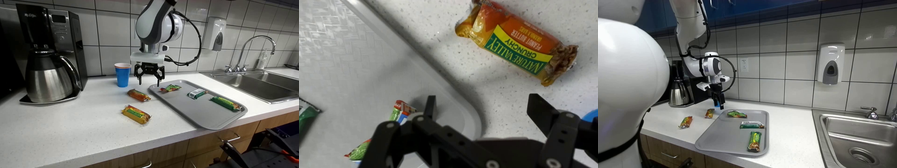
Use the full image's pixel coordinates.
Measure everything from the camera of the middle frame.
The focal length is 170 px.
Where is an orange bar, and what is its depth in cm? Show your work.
Pixel: (516, 39)
Edge pixels: (470, 13), (568, 70)
Size in the image = sqrt((568 - 470)^2 + (70 - 13)^2) = 113 px
Real size ≈ 11.8 cm
Depth = focal length * real size / size in the image = 170 * 11.8 / 113 = 17.8 cm
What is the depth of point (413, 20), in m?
0.181
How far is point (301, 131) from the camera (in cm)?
23.5
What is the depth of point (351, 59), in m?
0.196
